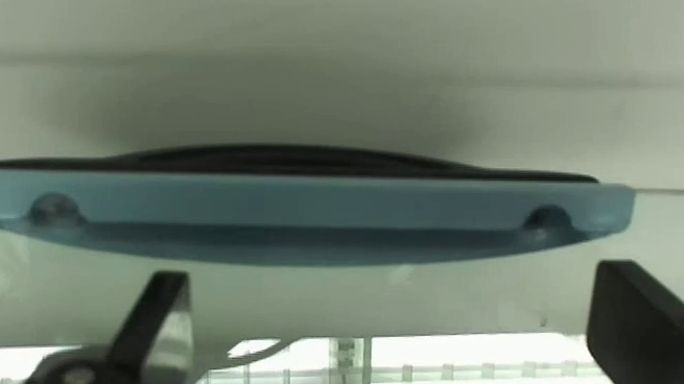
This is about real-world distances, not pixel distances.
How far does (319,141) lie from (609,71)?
0.079 m

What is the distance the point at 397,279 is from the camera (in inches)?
8.38

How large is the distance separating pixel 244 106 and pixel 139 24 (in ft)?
0.111

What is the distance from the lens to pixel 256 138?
198mm

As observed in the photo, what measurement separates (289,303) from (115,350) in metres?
0.095

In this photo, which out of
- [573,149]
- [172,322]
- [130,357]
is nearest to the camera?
[130,357]

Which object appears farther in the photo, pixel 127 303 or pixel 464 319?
pixel 464 319

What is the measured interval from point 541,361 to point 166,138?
124 millimetres

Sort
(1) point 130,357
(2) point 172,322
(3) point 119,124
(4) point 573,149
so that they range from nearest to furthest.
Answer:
(1) point 130,357 → (2) point 172,322 → (3) point 119,124 → (4) point 573,149

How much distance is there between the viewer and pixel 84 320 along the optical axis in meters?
0.199

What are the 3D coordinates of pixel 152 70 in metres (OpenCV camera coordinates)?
(-0.048, -0.031, 0.189)

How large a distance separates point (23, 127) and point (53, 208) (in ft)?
0.175

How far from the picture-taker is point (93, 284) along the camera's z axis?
197 millimetres

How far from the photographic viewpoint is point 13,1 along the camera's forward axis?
17.9cm

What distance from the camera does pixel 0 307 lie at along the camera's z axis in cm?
19.3

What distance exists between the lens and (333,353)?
0.215 m

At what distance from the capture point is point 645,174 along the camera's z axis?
22.3cm

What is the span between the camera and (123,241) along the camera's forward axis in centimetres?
14.5

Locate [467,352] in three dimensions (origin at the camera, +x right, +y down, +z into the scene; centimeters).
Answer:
(3.4, 4.5, 22.3)

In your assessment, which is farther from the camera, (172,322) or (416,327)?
(416,327)

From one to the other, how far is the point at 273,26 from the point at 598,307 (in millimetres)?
100

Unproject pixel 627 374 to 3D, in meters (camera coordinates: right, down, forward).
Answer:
(0.053, 0.034, 0.154)

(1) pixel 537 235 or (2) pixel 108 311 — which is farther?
(2) pixel 108 311
